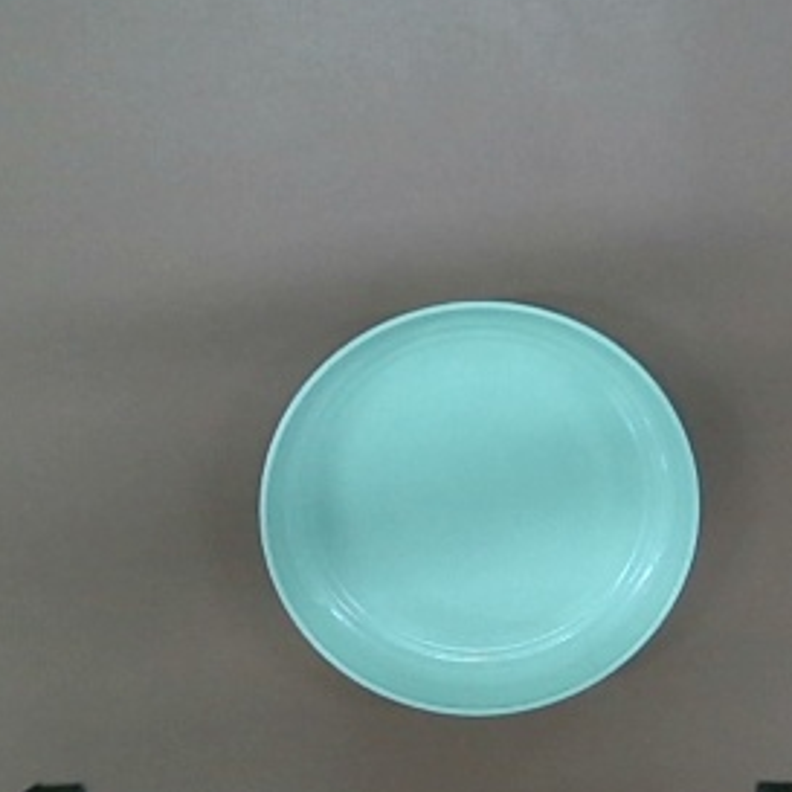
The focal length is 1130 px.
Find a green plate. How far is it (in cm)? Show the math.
Location: (477, 480)
Edges: (262, 509), (697, 509)
Span in the image = 697 - 262 = 435 px
True span ≈ 19.7 cm
Distance = focal length × true span / span in the image = 1130 × 19.7 / 435 = 51.2 cm
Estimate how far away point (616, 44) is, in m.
0.487
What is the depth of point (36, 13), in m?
0.473
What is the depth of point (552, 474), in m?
0.525
